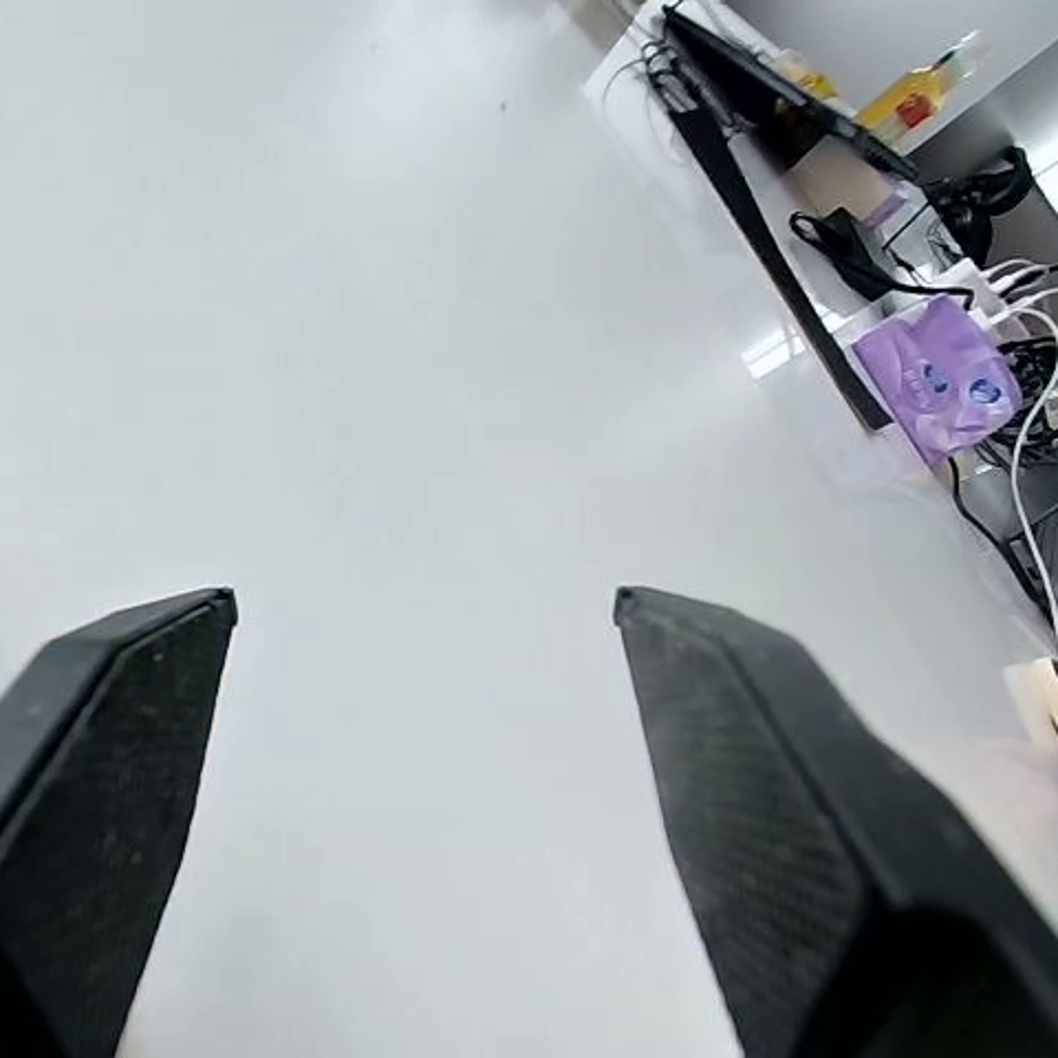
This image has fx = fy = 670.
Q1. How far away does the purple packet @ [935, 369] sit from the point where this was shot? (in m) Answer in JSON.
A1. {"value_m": 0.540}

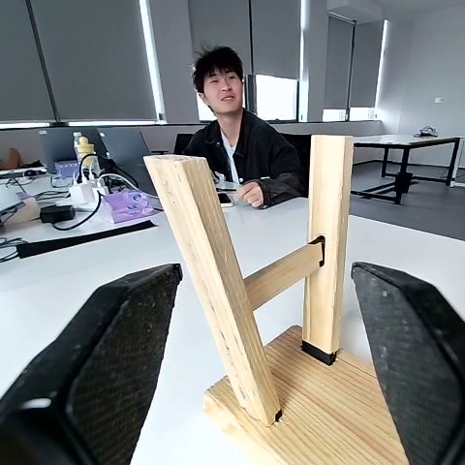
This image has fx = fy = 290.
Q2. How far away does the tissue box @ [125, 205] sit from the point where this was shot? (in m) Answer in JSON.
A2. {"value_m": 0.780}

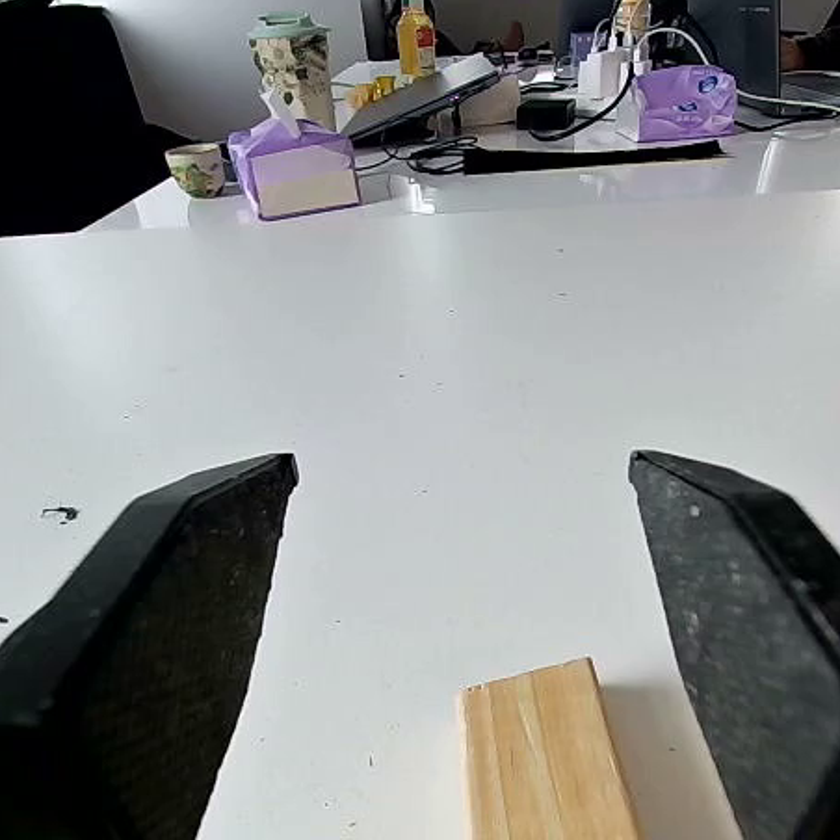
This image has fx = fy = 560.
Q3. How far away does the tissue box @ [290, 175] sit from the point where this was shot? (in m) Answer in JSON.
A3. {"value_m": 0.559}

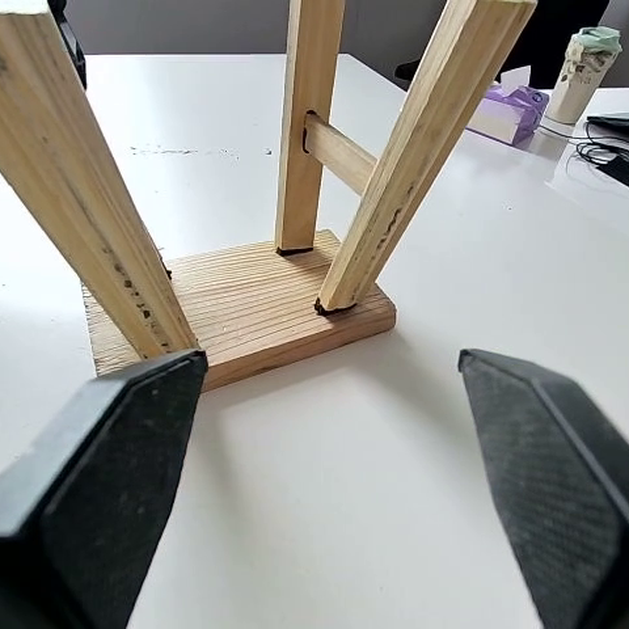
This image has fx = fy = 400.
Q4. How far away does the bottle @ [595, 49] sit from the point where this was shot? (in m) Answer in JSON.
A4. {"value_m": 0.672}

